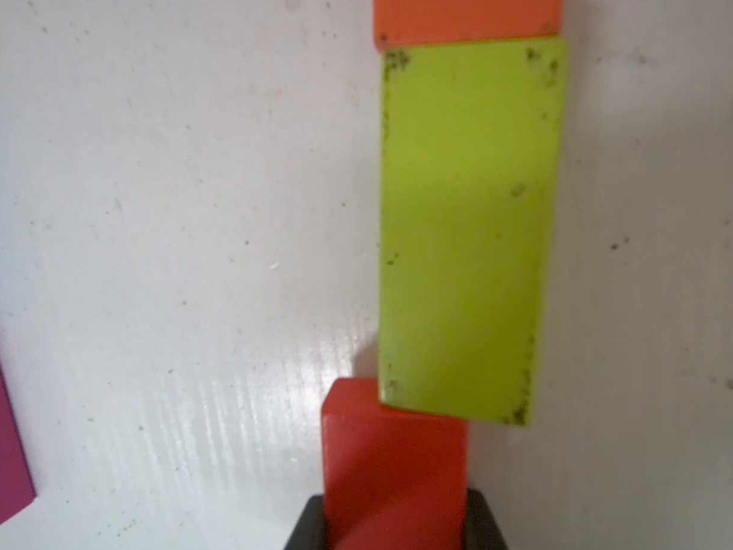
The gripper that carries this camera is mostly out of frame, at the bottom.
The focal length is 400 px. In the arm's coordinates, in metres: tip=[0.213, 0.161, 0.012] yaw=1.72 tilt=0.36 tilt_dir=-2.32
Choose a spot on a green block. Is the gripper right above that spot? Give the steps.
Green block: pixel (467, 233)
Going straight down, the gripper lands at: (391, 520)
Offset right in the picture ≈ 0.016 m
Offset up in the picture ≈ 0.063 m
Picture right, in the arm's axes = (cos(yaw), sin(yaw)) = (cos(1.72), sin(1.72)) = (-0.149, 0.989)
Picture up, in the arm's axes = (-sin(yaw), cos(yaw)) = (-0.989, -0.149)
Move = offset right × picture right + offset up × picture up = 0.016 × (-0.149, 0.989) + 0.063 × (-0.989, -0.149) = (-0.065, 0.006) m
Target = tip + move = (0.213, 0.161) + (-0.065, 0.006) = (0.148, 0.167) m
Distance to move = √((-0.065)² + 0.006²) = 0.065 m
Lined up (within 0.02 m)? 0.065 ≥ 0.02, so no
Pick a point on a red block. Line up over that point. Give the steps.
Red block: pixel (392, 449)
Going straight down, the gripper lands at: (391, 520)
Offset right in the picture ≈ 0.003 m
Offset up in the picture ≈ 0.024 m
Picture right, in the arm's axes = (cos(yaw), sin(yaw)) = (cos(1.72), sin(1.72)) = (-0.149, 0.989)
Picture up, in the arm's axes = (-sin(yaw), cos(yaw)) = (-0.989, -0.149)
Move = offset right × picture right + offset up × picture up = 0.003 × (-0.149, 0.989) + 0.024 × (-0.989, -0.149) = (-0.024, -0.001) m
Target = tip + move = (0.213, 0.161) + (-0.024, -0.001) = (0.189, 0.160) m
Distance to move = √((-0.024)² + (-0.001)²) = 0.024 m
Lined up before moving (within 0.02 m)? 0.024 ≥ 0.02, so no
